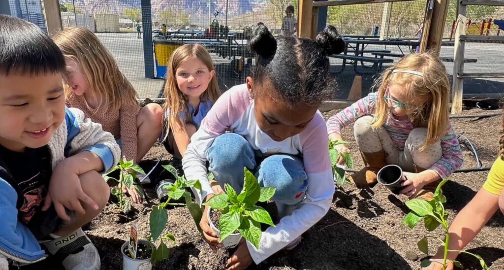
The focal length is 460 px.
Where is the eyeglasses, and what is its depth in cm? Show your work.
Position in the image: (399, 104)
Endpoints: (383, 96), (419, 112)
Apparent span = sqrt((419 - 383)^2 + (112 - 96)^2) = 39 px
True span: about 15.7 cm
Depth = focal length * true span / apparent span = 460 * 15.7 / 39 = 185.2 cm
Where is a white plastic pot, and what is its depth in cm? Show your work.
Position in the image: (228, 240)
Endpoints: (206, 216), (236, 245)
Apparent span = sqrt((236 - 206)^2 + (245 - 216)^2) = 42 px
True span: about 12.6 cm
Depth = focal length * true span / apparent span = 460 * 12.6 / 42 = 138.0 cm
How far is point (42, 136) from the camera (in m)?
1.200
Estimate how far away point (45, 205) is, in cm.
135.6
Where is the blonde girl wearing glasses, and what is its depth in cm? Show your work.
Position in the image: (404, 126)
Endpoints: (400, 192), (415, 53)
Apparent span = sqrt((415 - 400)^2 + (192 - 53)^2) = 140 px
True span: about 57.8 cm
Depth = focal length * true span / apparent span = 460 * 57.8 / 140 = 189.9 cm
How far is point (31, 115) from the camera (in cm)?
114.6
